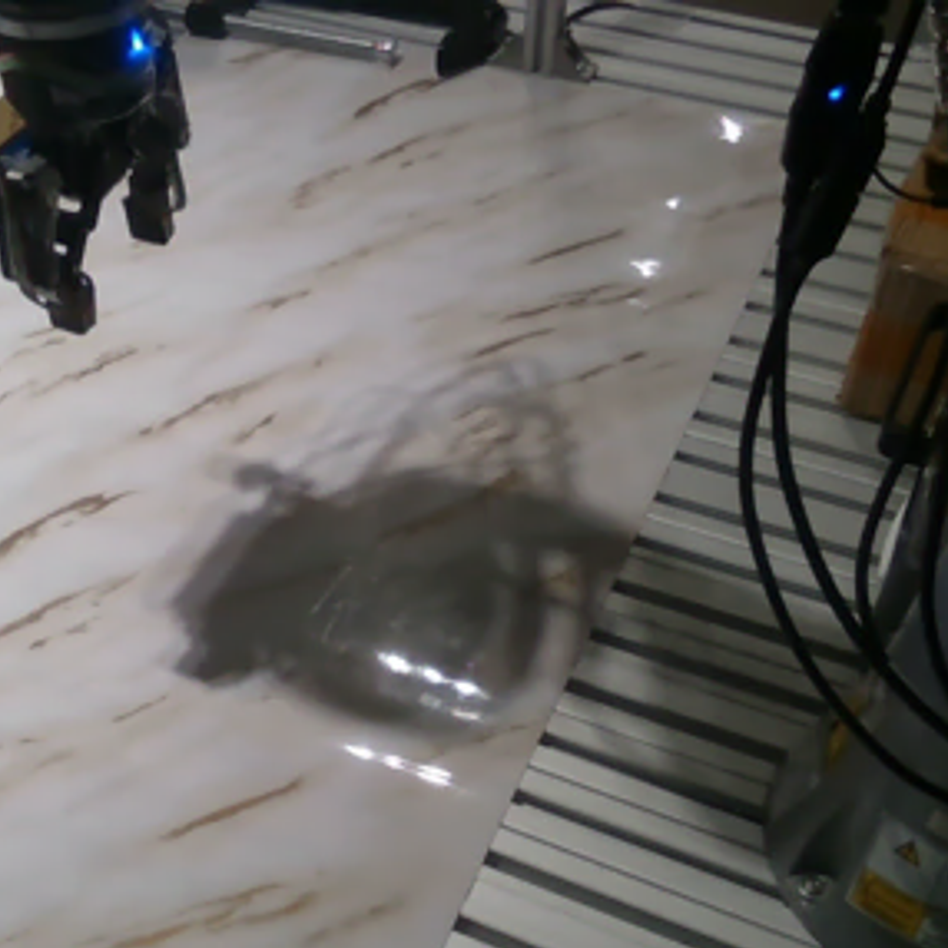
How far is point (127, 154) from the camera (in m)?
0.799
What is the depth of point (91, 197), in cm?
77.0
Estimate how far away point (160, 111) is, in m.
0.826
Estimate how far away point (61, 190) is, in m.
0.776
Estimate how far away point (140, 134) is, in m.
0.789
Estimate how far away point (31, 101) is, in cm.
73.2
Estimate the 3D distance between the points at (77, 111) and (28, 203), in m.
0.050
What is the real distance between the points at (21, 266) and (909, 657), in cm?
46.8
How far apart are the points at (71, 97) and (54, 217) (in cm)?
7.0
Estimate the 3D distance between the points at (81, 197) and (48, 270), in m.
0.042
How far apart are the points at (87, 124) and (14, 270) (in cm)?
8.3
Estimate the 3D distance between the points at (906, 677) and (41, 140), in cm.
48.3
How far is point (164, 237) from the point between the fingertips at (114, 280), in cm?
4.4
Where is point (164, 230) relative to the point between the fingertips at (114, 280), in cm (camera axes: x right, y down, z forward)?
2.6, -3.2, 1.6
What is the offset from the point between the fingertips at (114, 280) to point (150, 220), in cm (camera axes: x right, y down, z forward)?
1.9, -3.7, 1.6
